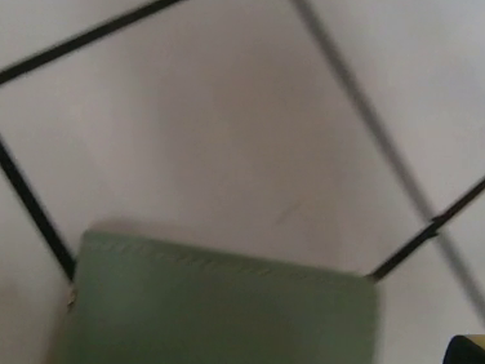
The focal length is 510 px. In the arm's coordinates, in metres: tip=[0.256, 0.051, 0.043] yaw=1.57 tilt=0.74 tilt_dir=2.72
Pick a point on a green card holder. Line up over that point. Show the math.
Green card holder: pixel (217, 357)
Spot straight below the gripper: (144, 336)
Error right in the picture ≈ 0.020 m
Error up in the picture ≈ -0.006 m
Picture right, in the arm's axes = (cos(yaw), sin(yaw)) = (cos(1.57), sin(1.57)) = (0.001, 1.000)
Picture up, in the arm's axes = (-sin(yaw), cos(yaw)) = (-1.000, 0.001)
Move = error right × picture right + error up × picture up = 0.020 × (0.001, 1.000) + (-0.006) × (-1.000, 0.001) = (0.006, 0.020) m
Goal = tip + move = (0.256, 0.051) + (0.006, 0.020) = (0.262, 0.071) m
Length of the move = √(0.006² + 0.020²) = 0.021 m
Already lined up (within 0.02 m)? 0.021 ≥ 0.02, so no
